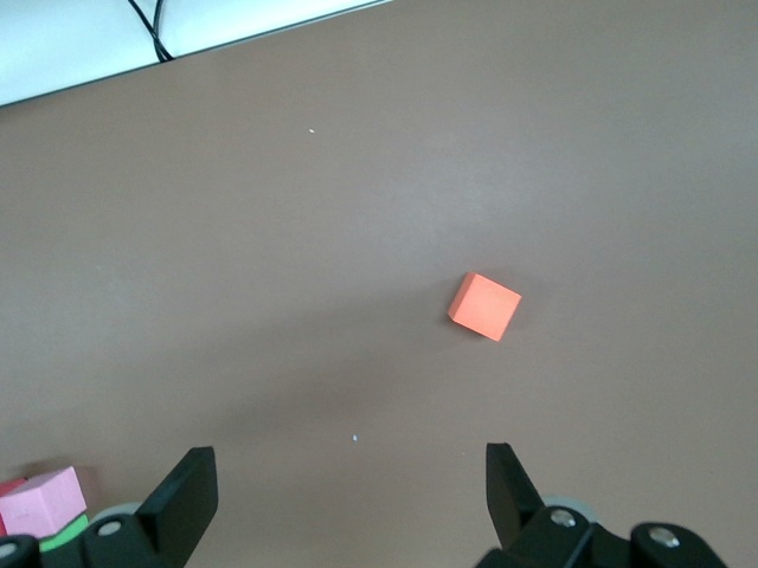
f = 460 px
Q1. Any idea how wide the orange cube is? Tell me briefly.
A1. Somewhere near 6.8 cm.

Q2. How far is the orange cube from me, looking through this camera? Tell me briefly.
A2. Estimated at 53.8 cm.

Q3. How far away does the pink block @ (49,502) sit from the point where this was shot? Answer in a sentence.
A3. Its depth is about 57.6 cm.

